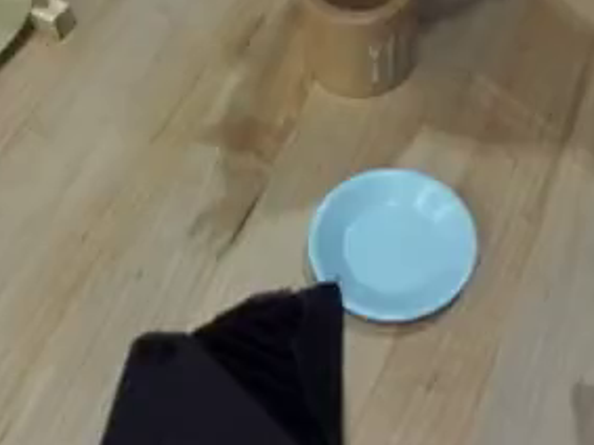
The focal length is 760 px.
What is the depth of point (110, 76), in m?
0.420
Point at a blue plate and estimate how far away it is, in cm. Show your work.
Location: (395, 227)
Opposite edges: (309, 246), (475, 246)
Span in the image = 475 - 309 = 166 px
Actual span: about 7.7 cm
Depth = focal length * actual span / span in the image = 760 * 7.7 / 166 = 35.3 cm
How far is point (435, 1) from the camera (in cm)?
43.6
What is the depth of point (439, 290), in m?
0.347
